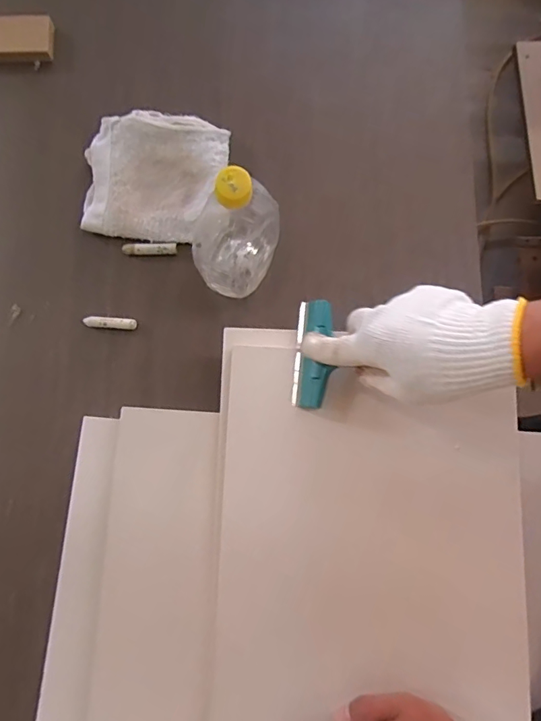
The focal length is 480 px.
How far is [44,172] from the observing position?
602 millimetres

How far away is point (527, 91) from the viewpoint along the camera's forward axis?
947 mm

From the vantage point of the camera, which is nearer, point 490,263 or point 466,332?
point 466,332

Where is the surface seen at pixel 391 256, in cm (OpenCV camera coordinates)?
(14.9, -12.9, 59.8)

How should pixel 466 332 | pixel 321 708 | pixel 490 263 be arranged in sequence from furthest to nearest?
1. pixel 490 263
2. pixel 321 708
3. pixel 466 332

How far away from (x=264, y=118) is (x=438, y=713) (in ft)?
2.06

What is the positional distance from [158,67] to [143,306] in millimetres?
293

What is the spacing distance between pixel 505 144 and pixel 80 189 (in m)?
1.16

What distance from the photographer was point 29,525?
1.716 ft

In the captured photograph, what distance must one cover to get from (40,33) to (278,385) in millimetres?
545

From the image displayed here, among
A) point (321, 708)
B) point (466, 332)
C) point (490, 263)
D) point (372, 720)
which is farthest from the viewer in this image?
point (490, 263)

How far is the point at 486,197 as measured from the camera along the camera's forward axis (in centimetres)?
128.8

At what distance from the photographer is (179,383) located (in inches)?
21.42

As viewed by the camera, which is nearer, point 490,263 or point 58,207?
point 58,207

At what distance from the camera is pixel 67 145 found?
607 millimetres

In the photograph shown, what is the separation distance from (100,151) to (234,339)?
1.000ft

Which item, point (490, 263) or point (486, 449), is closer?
point (486, 449)

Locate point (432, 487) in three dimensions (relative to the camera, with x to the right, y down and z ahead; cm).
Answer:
(15.0, 11.8, 44.7)

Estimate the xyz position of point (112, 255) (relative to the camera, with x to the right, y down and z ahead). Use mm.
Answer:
(-189, -125, 578)

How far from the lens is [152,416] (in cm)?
48.8

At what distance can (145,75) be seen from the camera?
59.2cm

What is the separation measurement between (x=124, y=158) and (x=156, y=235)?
0.10 meters

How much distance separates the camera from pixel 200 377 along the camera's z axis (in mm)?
545
